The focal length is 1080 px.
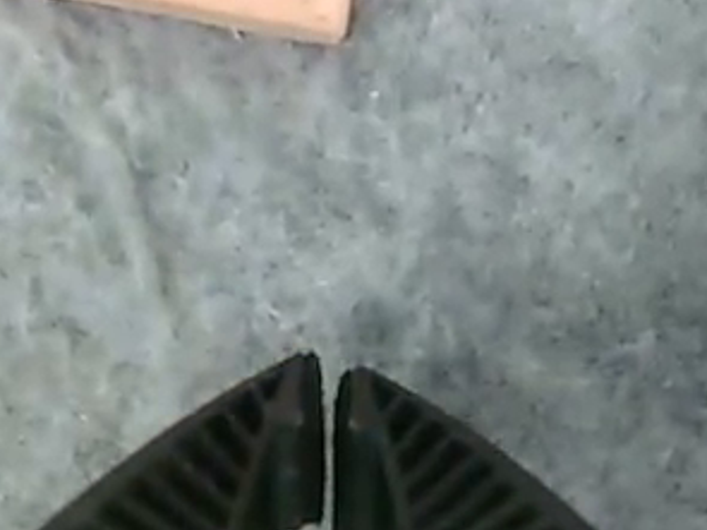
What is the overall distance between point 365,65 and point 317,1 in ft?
0.044

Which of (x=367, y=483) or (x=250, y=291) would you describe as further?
(x=250, y=291)

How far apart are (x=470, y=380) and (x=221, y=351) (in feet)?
0.108

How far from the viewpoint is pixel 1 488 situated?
5.56 inches

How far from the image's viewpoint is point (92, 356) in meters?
0.141

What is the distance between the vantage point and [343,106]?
141mm

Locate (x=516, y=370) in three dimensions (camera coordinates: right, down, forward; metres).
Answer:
(0.022, 0.014, 0.144)

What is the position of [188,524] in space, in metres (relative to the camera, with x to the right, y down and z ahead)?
(-0.015, 0.024, 0.102)

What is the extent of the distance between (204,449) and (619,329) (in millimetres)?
61

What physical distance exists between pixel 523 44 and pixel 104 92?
0.055 metres

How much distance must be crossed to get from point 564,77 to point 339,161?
0.032 metres

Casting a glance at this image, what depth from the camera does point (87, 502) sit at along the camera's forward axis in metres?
0.103

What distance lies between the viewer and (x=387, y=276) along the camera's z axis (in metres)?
0.142

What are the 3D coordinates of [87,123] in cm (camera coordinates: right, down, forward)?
(-3.4, -1.8, 13.8)

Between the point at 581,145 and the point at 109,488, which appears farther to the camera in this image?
the point at 581,145

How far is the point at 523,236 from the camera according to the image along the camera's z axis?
14.3 cm

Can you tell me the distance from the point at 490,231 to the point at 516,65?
0.88 inches

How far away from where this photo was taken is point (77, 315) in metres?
0.140

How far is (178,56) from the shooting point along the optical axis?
0.454 feet

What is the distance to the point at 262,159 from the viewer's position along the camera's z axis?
0.461ft

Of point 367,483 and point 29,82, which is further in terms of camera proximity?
point 29,82
